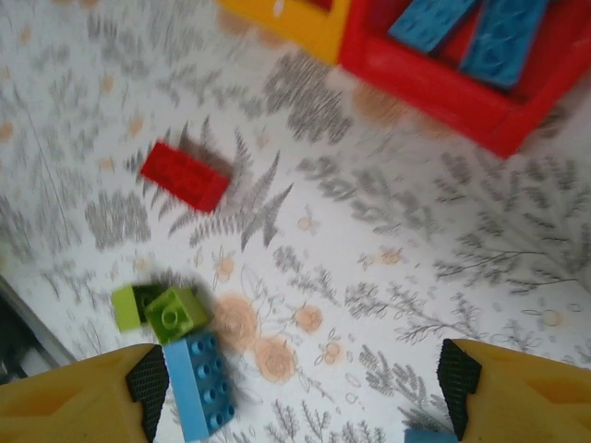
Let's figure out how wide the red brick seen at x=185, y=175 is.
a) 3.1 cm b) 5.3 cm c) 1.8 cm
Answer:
a
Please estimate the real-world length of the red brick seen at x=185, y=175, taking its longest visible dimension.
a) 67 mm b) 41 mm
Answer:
a
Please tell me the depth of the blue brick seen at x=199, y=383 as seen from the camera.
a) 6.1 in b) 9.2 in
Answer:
b
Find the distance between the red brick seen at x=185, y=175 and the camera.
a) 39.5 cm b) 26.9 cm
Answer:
b
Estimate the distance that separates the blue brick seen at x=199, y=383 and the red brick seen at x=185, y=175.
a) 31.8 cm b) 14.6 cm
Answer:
b
